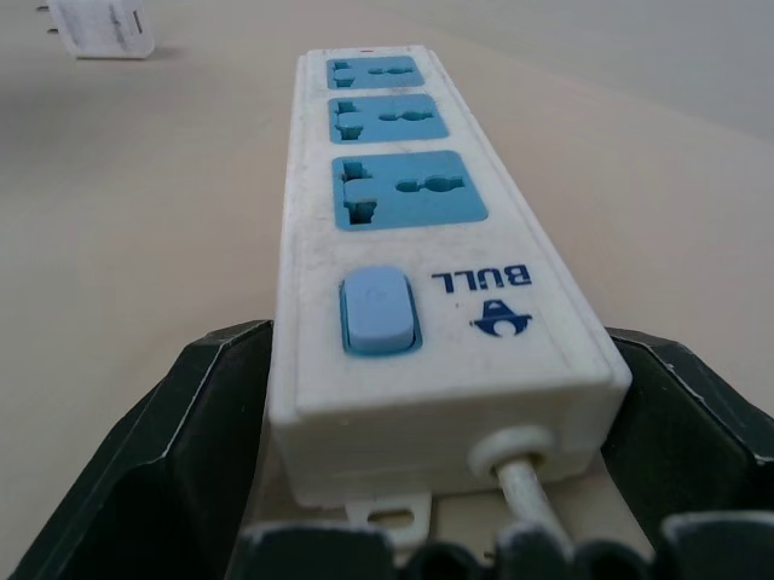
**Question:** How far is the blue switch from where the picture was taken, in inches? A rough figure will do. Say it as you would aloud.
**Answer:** Three inches

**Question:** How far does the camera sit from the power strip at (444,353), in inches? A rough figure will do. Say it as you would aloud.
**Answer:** Three inches

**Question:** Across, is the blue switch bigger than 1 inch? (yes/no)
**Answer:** No

